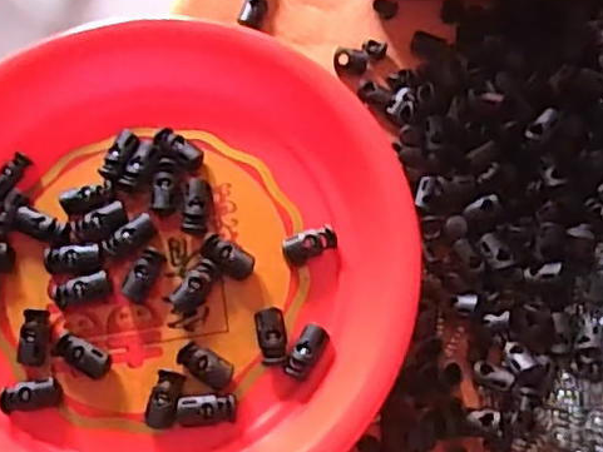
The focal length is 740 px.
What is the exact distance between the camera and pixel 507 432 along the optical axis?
1.127ft

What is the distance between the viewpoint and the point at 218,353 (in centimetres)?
35.3

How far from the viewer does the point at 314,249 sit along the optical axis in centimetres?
36.8

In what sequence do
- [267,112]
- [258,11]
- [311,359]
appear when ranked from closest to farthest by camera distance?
[311,359] < [267,112] < [258,11]

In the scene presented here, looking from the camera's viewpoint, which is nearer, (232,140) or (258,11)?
(232,140)

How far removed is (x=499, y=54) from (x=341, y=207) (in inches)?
4.68

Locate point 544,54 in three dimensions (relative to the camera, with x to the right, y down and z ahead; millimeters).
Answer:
(129, -91, 392)

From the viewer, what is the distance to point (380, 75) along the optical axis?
0.427 meters

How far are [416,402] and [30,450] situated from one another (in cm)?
18.0

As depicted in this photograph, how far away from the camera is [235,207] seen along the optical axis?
1.251 feet

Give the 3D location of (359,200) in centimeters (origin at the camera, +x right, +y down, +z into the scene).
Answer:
(2.9, -1.2, 37.2)

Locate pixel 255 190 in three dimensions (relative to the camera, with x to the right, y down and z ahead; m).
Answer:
(-0.024, -0.018, 0.384)

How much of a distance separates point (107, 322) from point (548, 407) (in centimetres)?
21.6

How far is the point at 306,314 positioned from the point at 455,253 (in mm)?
82

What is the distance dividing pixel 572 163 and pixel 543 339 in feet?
0.309

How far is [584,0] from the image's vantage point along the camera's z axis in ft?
1.355

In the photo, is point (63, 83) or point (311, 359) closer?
point (311, 359)

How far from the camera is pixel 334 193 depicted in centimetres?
37.9

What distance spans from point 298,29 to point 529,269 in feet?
0.641

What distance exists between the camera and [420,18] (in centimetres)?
44.0

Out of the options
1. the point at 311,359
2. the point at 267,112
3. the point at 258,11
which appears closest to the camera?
the point at 311,359

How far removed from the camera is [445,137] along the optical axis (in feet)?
1.294
